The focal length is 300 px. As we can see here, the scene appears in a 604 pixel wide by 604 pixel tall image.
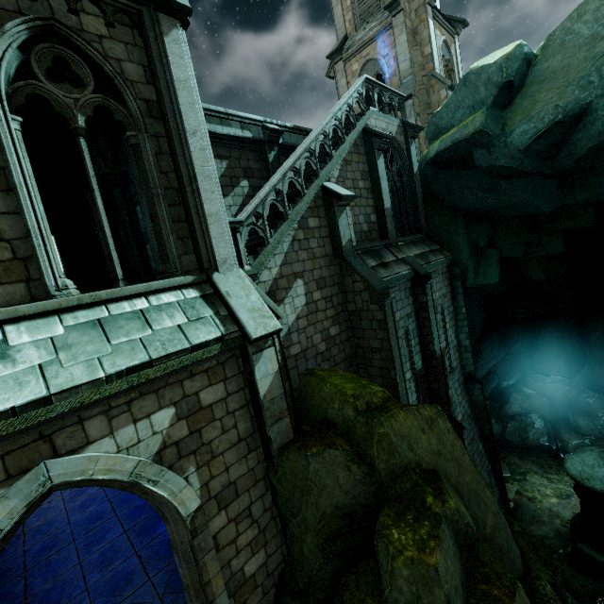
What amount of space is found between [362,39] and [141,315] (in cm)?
2132

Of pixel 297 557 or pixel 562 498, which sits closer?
pixel 297 557

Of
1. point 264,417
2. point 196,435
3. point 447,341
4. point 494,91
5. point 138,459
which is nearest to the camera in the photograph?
point 138,459

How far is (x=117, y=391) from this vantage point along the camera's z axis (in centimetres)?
445

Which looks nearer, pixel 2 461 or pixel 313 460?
pixel 2 461

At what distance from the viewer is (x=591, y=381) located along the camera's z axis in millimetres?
19438

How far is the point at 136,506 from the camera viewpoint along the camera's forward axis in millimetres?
10758

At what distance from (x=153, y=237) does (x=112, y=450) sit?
5.42 meters

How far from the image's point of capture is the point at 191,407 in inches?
212

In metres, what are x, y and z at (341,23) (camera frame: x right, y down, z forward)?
(2.55, -18.17, 19.67)

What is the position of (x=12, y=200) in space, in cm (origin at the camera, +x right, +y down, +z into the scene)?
(-427, -150, 445)

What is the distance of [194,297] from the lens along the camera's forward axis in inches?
234

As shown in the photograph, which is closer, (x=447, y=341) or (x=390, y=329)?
(x=390, y=329)

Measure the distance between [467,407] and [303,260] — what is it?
12.0 metres

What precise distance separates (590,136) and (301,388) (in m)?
10.1

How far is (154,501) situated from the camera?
4969mm

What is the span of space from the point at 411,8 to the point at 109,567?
27.5 m

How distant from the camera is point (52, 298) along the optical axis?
15.1 feet

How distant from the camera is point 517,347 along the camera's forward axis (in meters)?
20.5

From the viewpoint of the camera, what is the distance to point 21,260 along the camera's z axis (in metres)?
4.50

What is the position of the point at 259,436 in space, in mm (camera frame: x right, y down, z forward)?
(-899, 2815, 6320)

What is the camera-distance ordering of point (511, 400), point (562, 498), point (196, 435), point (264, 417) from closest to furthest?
point (196, 435) < point (264, 417) < point (562, 498) < point (511, 400)

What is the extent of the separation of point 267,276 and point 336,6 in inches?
862
